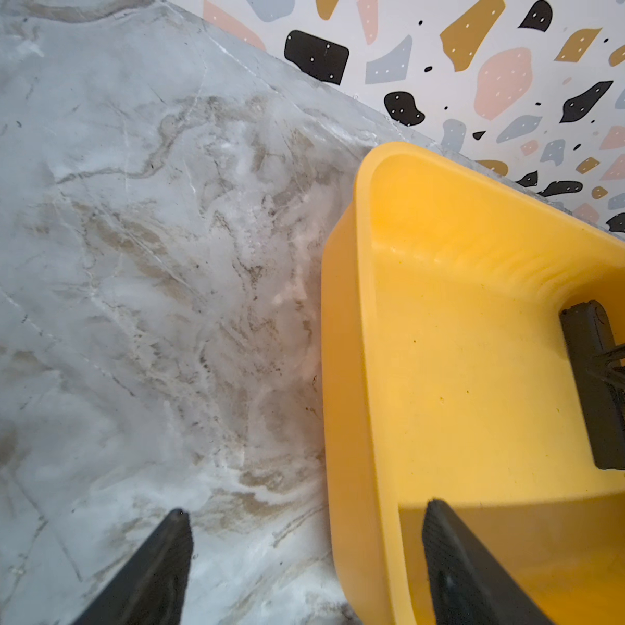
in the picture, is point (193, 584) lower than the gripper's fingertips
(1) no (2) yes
2
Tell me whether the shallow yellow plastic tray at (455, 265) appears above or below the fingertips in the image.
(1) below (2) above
2
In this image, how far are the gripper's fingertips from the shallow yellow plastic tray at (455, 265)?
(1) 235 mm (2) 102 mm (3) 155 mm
1
